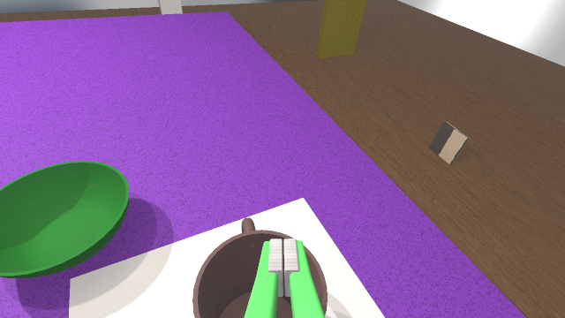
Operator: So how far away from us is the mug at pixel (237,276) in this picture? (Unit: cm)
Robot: Roughly 24.5 centimetres.
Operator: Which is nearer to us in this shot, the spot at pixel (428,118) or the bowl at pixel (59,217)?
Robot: The bowl at pixel (59,217).
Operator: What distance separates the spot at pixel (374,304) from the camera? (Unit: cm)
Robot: Roughly 28.3 centimetres.
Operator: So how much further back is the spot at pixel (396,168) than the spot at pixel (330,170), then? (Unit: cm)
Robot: Roughly 138.3 centimetres.
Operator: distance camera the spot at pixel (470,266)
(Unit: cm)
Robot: Roughly 32.2 centimetres.
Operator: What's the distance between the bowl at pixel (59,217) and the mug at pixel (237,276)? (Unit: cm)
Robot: Roughly 23.5 centimetres.
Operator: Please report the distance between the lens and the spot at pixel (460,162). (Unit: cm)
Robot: Roughly 190.0 centimetres.
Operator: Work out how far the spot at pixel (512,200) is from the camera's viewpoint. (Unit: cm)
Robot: Roughly 166.9 centimetres.
